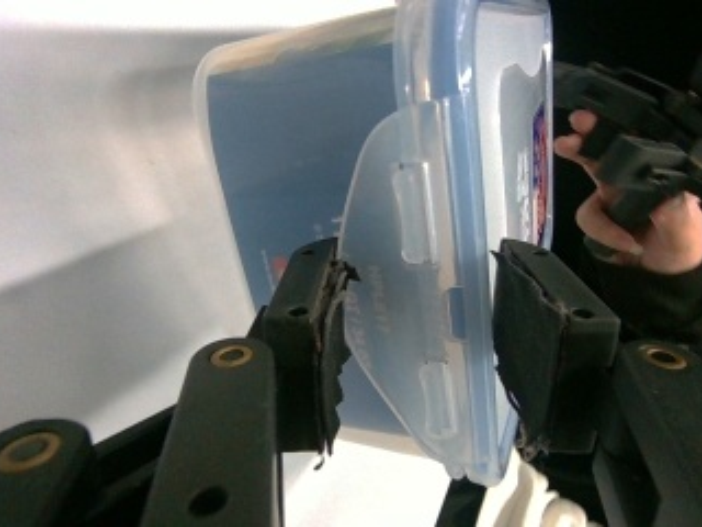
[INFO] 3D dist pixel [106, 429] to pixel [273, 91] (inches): 3.4
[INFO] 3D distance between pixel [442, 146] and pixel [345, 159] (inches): 1.1
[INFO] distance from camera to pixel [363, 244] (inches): 4.2
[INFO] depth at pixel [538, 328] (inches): 3.1
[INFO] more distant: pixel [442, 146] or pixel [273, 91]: pixel [273, 91]
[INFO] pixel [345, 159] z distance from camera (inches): 4.4
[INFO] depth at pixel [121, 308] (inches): 4.8
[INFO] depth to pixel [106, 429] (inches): 4.3
